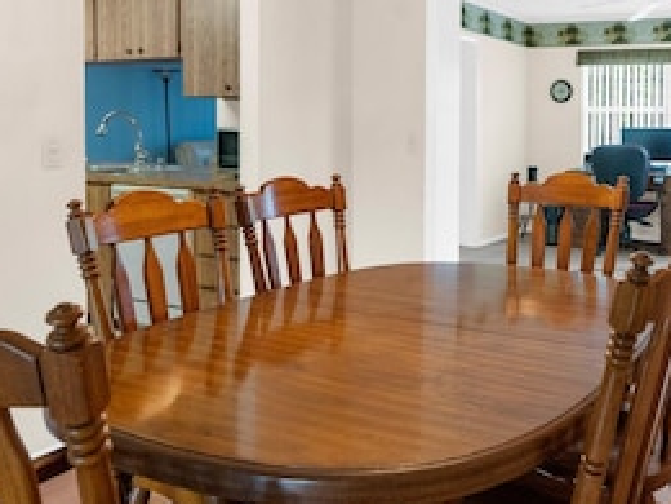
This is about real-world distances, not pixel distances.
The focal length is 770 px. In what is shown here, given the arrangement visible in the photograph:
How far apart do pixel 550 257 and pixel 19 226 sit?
4892 mm

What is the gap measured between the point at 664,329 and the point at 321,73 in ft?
10.5

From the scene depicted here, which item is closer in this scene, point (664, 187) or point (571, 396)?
point (571, 396)

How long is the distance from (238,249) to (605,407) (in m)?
3.05

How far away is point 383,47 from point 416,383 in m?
3.07

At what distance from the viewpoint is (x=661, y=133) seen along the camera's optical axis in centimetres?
713

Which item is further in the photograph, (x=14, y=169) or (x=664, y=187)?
(x=664, y=187)

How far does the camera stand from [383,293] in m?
2.22

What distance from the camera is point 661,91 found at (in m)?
7.51

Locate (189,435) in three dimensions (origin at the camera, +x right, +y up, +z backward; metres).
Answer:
(-0.21, -0.27, -1.32)

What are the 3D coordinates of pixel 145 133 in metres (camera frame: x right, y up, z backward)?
(-1.31, 0.88, -5.78)

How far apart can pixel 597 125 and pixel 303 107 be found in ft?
16.0

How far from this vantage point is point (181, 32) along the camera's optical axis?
4839 mm

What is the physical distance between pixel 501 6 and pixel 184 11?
130 inches

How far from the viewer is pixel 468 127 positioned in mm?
7280

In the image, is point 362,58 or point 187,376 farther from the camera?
point 362,58

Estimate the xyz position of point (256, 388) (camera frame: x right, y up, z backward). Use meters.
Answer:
(-0.13, -0.24, -1.51)

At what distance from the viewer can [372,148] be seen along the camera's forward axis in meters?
4.37

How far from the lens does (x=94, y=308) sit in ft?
6.73

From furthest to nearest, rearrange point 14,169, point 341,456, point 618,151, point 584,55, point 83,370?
point 584,55, point 618,151, point 14,169, point 341,456, point 83,370

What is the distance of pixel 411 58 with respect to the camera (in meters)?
4.15

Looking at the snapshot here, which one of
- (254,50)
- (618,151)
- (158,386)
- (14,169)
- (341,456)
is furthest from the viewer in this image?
(618,151)

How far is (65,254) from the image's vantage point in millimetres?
3125
